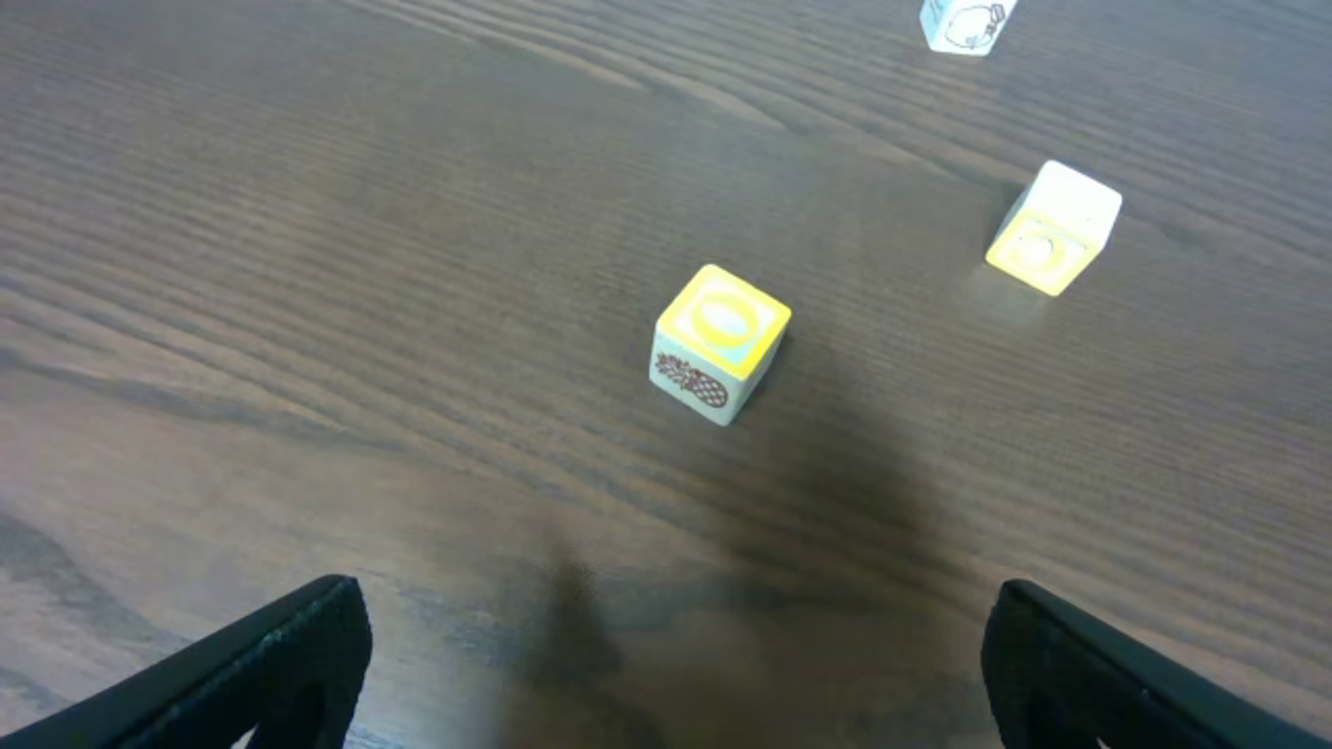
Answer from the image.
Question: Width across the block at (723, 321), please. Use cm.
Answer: About 3 cm

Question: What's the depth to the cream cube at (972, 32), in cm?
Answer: About 31 cm

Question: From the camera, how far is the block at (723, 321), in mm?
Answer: About 192 mm

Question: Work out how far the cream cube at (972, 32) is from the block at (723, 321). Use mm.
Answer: About 228 mm

